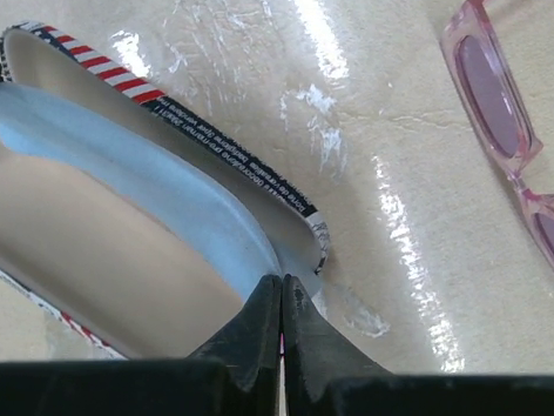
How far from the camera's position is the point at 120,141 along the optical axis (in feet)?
0.507

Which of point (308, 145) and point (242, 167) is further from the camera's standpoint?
point (308, 145)

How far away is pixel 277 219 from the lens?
17.1cm

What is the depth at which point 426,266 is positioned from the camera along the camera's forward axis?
0.209m

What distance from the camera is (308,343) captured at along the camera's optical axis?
8.7 centimetres

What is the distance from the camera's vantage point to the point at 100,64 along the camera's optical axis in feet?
0.581

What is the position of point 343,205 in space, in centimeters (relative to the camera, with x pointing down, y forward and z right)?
(-0.1, 21.3, 3.1)

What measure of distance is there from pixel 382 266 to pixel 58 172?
0.157 m

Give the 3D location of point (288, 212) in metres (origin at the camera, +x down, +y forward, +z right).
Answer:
(0.002, 0.172, 0.004)

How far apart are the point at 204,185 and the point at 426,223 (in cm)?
10.9

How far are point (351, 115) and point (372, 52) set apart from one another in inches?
1.15

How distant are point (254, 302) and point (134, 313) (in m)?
0.104

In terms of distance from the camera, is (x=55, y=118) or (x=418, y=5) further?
(x=418, y=5)

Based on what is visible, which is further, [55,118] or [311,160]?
[311,160]

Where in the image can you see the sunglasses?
[525,163]

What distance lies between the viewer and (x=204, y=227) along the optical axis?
15.6 centimetres

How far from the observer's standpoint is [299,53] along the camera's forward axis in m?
0.213

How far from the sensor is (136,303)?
0.202 meters
